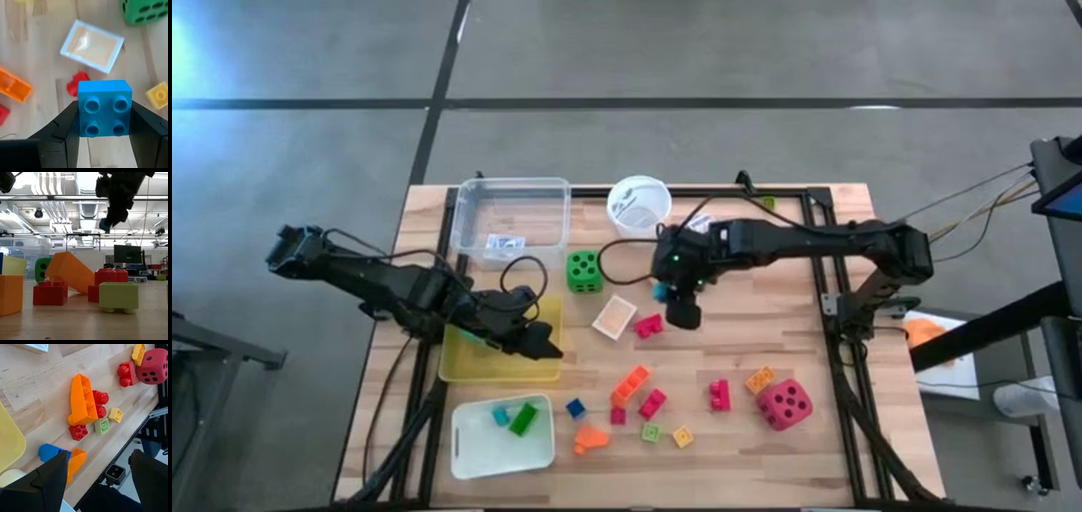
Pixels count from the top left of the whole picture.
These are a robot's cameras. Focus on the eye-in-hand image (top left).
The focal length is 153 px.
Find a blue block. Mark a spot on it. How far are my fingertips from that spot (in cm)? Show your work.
Where the fingertips would meet: at (105, 109), depth ≈ 10.9 cm
Blue block: at (105, 108), depth ≈ 8.8 cm
Ahead = object depth - fingertip depth = 8.8 - 10.9 = -2.1 cm
Right of the fingertips ≈ -0.2 cm
Down from the fingertips ≈ -0.4 cm
Distance = √(ahead² + right² + down²) = √((-2.1)² + (-0.2)² + (-0.4)²) = 2.1 cm
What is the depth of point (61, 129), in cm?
6.6
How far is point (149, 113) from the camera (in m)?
0.08
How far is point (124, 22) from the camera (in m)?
0.28
